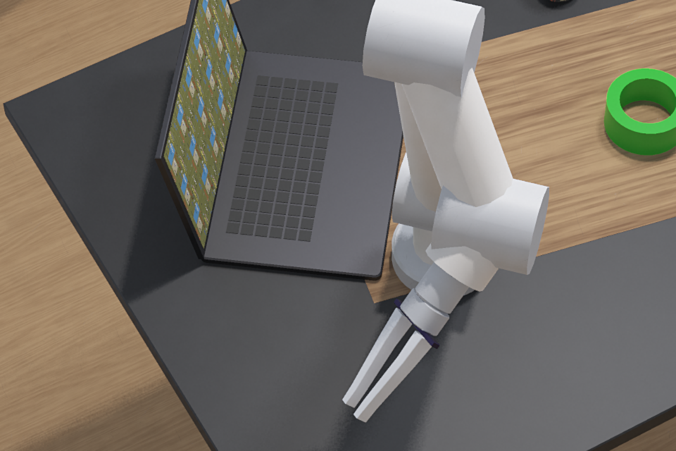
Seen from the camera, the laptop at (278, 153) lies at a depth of 3.24 meters.
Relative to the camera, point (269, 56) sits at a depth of 3.33 meters.
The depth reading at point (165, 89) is 3.32 meters.
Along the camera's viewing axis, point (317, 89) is 3.30 meters out.
